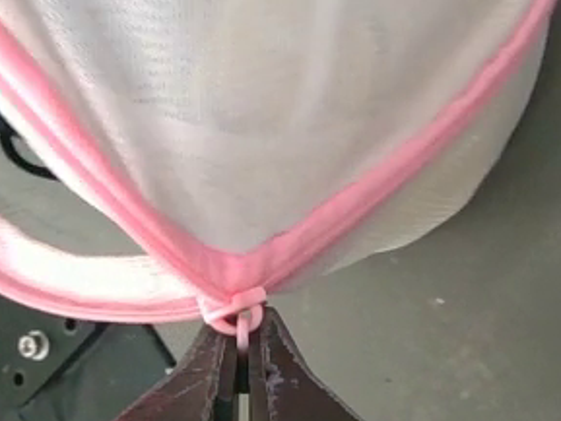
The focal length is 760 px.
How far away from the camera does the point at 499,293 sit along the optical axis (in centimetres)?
25.5

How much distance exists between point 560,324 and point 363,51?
0.534 ft

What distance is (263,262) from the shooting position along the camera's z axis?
117mm

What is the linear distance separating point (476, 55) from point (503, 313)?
14.3 centimetres

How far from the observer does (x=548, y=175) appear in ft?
0.820

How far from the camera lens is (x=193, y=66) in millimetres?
106

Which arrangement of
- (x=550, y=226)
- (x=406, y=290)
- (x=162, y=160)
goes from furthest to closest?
(x=406, y=290) → (x=550, y=226) → (x=162, y=160)

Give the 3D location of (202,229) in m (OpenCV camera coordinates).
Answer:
(-0.012, 0.003, 0.114)

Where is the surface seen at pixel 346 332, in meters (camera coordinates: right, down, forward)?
(0.024, 0.045, 0.280)

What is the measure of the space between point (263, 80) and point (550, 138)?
0.548 feet

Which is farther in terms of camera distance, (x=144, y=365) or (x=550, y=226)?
(x=144, y=365)

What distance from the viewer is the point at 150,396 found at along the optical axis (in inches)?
3.85

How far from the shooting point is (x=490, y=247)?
0.257 metres

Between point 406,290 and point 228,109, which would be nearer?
point 228,109

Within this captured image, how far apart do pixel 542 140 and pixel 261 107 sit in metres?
0.166

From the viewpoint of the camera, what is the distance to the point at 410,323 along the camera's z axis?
269mm

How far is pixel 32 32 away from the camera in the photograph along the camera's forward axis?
98 mm

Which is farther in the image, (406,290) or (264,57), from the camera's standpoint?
(406,290)

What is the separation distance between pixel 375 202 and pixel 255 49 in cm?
3.2

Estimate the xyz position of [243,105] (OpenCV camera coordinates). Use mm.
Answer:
(-5, -15, 110)

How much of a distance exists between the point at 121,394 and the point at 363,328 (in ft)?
0.373

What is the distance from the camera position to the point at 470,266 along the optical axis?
0.853 ft

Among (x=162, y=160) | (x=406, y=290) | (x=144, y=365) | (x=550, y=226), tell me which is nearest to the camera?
(x=162, y=160)
